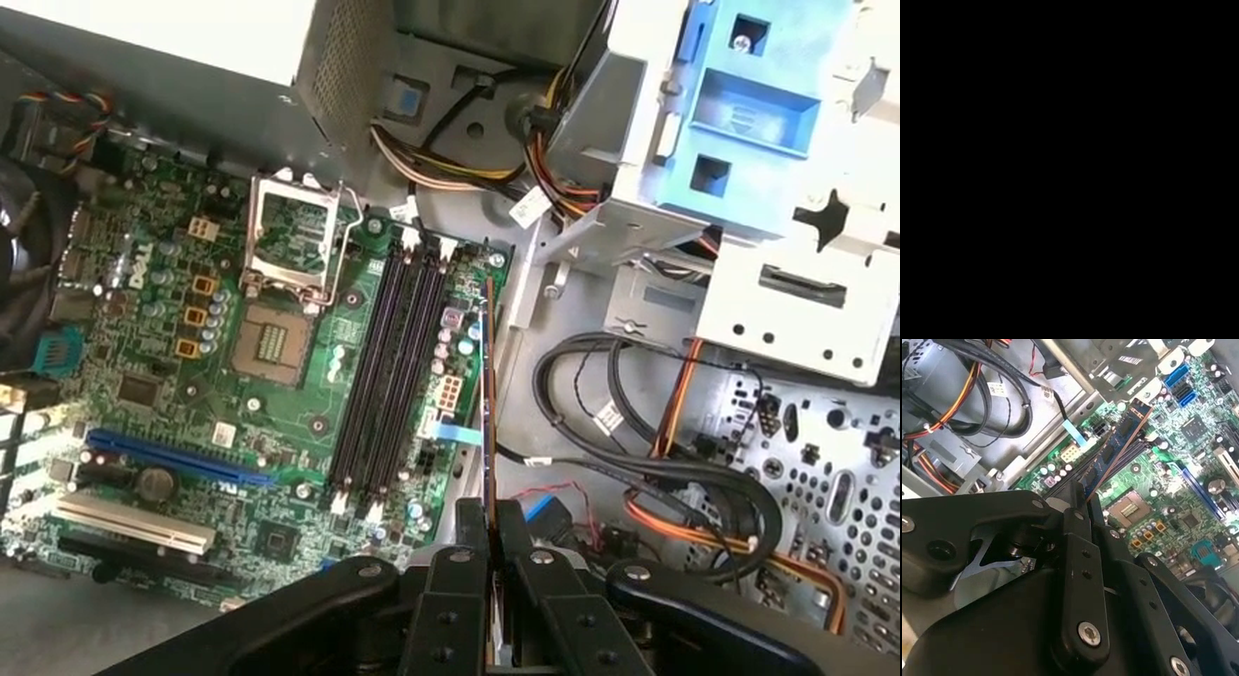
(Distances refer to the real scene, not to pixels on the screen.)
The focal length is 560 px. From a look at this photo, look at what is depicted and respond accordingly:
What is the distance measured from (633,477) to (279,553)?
0.205m

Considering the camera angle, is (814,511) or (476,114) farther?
(476,114)

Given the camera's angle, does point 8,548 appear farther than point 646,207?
Yes

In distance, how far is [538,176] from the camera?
0.901 feet

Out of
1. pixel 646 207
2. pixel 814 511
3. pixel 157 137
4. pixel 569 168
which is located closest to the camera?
pixel 646 207

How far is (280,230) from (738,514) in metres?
0.288

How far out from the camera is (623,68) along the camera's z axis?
0.179m

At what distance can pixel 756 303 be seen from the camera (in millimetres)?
175

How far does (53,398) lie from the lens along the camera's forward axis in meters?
0.312

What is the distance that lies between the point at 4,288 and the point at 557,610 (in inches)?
10.45

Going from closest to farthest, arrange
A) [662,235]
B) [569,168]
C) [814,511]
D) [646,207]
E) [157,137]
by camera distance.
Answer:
1. [646,207]
2. [662,235]
3. [814,511]
4. [569,168]
5. [157,137]

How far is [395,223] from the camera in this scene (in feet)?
1.037

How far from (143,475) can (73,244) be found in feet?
0.448

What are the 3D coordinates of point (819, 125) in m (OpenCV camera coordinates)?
(0.110, -0.066, 0.165)

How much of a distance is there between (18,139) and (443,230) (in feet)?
0.682

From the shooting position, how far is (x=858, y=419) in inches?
9.07

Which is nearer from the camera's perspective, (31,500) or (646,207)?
(646,207)

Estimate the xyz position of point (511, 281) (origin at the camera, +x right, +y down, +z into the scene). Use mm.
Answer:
(35, -36, 326)

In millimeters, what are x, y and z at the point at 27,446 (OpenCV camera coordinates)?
(-244, 59, 316)

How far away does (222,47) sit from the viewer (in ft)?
0.565

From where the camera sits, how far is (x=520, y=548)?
120 millimetres

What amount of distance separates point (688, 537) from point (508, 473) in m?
0.106

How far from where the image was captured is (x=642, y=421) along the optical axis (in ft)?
0.973
